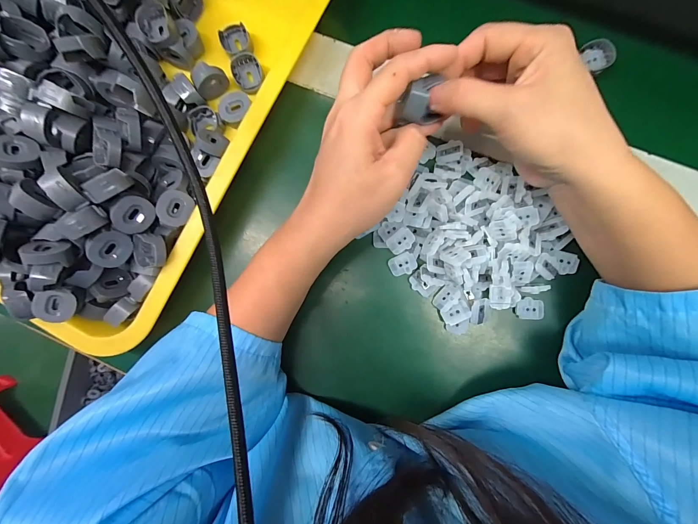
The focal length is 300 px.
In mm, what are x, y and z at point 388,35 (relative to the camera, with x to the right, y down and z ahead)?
(26, -146, 192)

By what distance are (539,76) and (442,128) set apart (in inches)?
3.58

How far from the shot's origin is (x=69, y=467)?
6.45 inches

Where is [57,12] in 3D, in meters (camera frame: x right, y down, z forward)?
(-0.203, -0.173, 0.207)

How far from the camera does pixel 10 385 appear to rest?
3.472 ft

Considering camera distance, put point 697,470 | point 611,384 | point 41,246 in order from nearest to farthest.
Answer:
1. point 697,470
2. point 611,384
3. point 41,246

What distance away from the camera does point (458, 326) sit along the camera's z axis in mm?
242

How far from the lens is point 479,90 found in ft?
0.554

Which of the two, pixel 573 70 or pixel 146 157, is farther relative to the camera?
pixel 146 157

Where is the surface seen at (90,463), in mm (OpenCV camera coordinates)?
(-143, 111, 164)

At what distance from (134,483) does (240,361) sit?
0.243 feet

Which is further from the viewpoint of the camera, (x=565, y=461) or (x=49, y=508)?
(x=565, y=461)

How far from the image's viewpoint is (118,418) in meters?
0.172

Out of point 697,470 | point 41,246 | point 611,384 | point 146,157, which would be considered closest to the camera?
point 697,470

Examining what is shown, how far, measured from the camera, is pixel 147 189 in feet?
0.785

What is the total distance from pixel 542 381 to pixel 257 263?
0.239m

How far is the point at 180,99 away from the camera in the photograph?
0.799 feet

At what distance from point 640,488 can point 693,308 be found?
103 millimetres

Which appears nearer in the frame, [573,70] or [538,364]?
[573,70]

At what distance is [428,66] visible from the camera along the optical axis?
178 millimetres

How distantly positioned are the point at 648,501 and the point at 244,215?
1.052 feet

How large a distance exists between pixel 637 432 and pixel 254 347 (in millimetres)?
225

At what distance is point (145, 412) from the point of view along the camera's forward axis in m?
0.177
